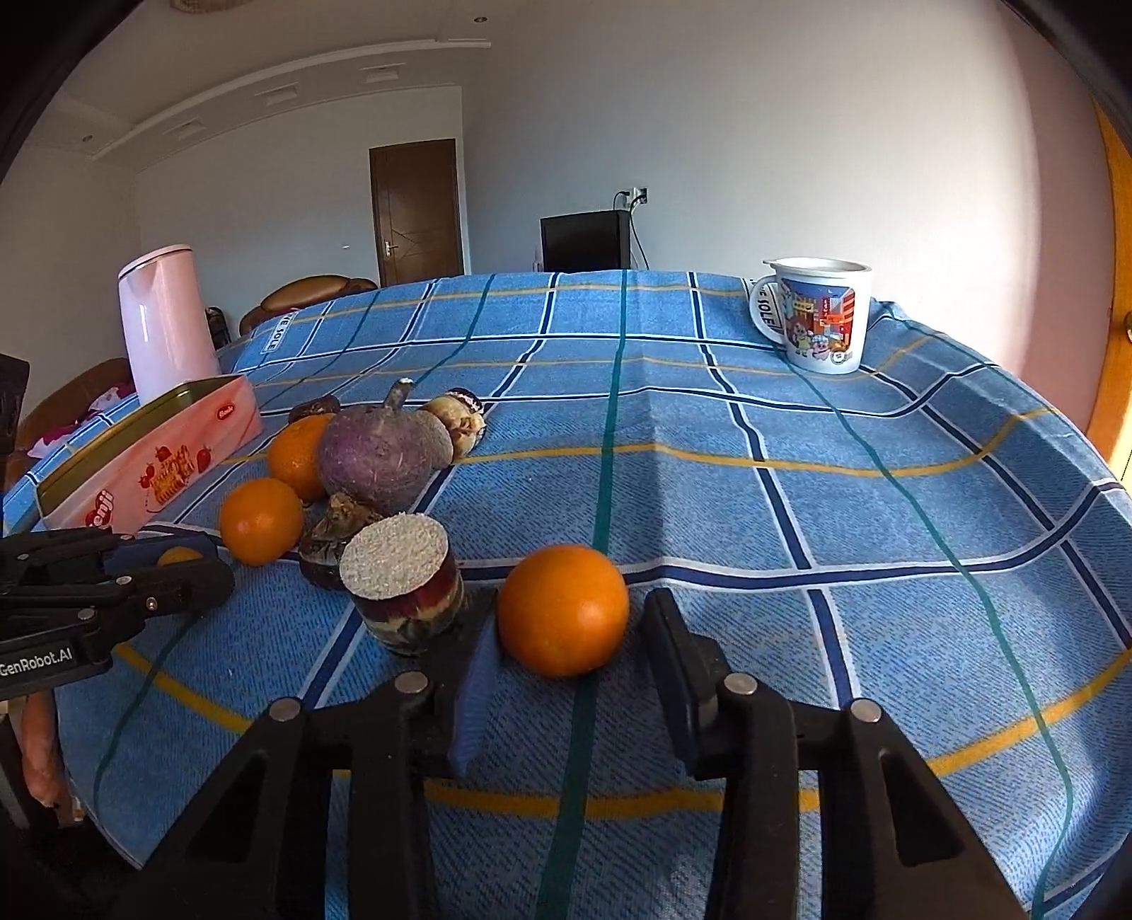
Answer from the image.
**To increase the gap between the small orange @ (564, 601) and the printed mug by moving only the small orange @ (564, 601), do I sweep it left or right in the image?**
Left.

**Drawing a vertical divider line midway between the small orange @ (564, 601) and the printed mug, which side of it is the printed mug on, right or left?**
Right.

